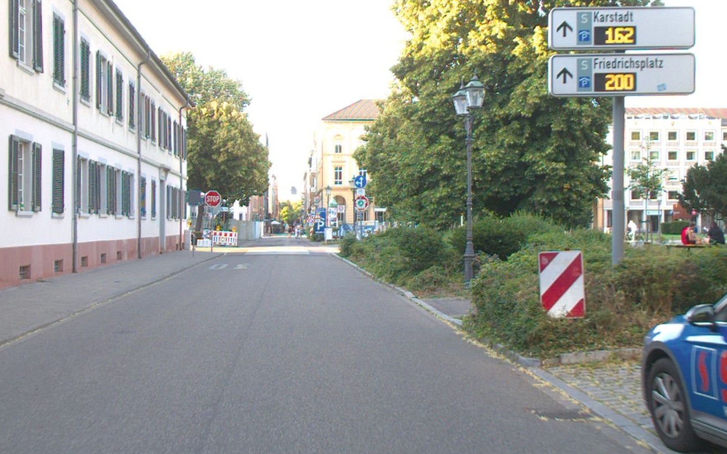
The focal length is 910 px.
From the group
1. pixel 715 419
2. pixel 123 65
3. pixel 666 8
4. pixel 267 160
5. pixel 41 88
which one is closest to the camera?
pixel 715 419

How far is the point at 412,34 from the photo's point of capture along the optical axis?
5006 cm

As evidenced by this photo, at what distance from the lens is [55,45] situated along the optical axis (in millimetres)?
24306

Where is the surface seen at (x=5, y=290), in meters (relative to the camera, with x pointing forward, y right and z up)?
(19.66, -7.87, -1.32)

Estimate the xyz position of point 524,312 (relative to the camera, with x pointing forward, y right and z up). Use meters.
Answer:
(10.94, 1.92, -0.97)

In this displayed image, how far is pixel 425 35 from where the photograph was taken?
4534cm

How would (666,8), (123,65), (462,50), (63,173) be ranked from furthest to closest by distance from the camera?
(462,50), (123,65), (63,173), (666,8)

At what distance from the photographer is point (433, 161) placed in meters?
41.5

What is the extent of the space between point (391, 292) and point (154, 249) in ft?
73.7

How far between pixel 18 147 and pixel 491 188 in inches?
992

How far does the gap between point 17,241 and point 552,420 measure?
53.6ft

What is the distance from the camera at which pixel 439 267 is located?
21.3 metres

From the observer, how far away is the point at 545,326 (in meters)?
10.5

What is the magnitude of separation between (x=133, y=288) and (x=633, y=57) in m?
14.7

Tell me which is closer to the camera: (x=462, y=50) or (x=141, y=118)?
(x=141, y=118)

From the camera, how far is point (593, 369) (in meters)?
10.1

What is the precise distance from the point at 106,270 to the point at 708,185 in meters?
32.0

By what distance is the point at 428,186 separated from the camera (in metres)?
42.6

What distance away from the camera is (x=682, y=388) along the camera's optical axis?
21.3 ft

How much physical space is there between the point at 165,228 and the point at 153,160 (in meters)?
5.51

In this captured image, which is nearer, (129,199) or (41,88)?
(41,88)

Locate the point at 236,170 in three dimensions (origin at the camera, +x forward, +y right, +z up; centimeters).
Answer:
(6948, -971, 414)

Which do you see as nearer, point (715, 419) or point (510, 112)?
point (715, 419)
